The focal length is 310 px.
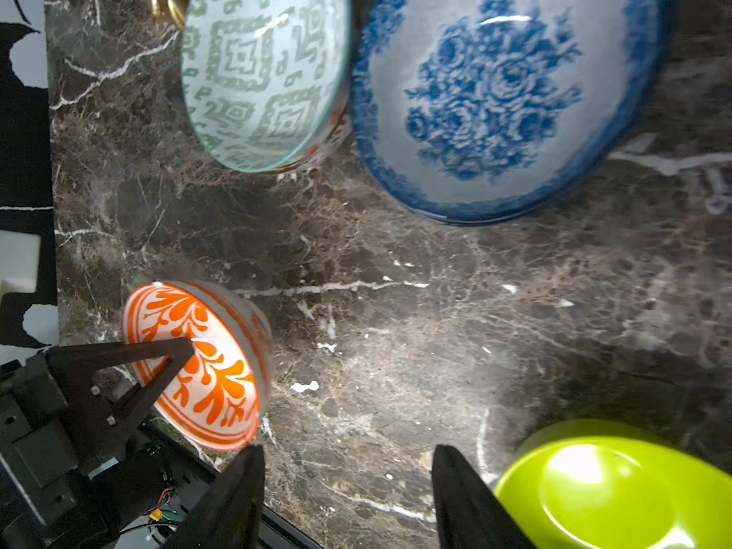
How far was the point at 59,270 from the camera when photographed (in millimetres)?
436

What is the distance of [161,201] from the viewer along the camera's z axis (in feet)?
1.064

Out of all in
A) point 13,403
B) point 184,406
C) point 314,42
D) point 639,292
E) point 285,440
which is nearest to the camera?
point 13,403

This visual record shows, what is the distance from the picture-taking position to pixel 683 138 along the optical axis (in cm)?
16.3

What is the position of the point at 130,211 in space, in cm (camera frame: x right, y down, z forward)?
(-28.2, -7.1, 34.9)

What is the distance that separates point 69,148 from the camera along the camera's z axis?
1.285ft

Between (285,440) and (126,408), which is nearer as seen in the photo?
(126,408)

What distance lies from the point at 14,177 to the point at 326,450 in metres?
0.563

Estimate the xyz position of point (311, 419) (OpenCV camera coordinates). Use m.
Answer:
(-0.049, 0.121, 0.270)

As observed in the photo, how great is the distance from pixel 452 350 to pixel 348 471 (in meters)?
0.138

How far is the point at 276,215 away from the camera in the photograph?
0.264m

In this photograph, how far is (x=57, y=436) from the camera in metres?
0.141

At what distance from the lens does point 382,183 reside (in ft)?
0.495

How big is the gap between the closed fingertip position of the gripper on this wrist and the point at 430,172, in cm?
13.9

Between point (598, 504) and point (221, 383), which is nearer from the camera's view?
point (598, 504)

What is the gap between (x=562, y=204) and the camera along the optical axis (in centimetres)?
18.5

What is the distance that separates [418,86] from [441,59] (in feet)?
0.054

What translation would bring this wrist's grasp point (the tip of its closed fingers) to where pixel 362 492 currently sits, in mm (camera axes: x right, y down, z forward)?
(2, 118, 162)

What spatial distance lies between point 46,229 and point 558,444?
67.0cm

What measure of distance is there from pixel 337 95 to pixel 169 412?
0.752ft

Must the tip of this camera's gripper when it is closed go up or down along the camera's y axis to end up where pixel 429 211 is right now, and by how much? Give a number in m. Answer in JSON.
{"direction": "up", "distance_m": 0.080}

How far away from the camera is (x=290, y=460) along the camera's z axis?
28.4cm

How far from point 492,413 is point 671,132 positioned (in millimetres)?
171

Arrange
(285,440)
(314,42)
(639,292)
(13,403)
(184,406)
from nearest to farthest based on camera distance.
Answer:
(13,403) < (639,292) < (314,42) < (184,406) < (285,440)

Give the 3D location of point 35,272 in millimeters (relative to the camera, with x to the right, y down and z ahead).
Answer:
(-181, -1, 155)

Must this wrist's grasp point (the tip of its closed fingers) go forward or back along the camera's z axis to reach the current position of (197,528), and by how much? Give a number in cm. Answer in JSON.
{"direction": "back", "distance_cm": 3.4}
